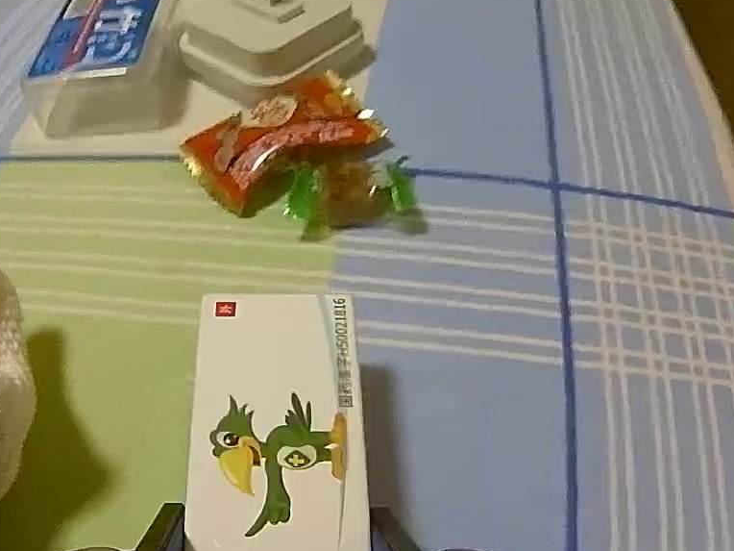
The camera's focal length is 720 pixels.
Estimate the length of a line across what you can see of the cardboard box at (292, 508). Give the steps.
Actual size ≈ 3.4 cm
Endpoints: (186, 508), (368, 508)
Size in the image = 368 − 186 = 182 px
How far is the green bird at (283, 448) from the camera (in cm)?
14.3
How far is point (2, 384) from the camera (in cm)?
16.3
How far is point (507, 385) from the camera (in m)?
0.20
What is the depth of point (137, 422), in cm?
20.8
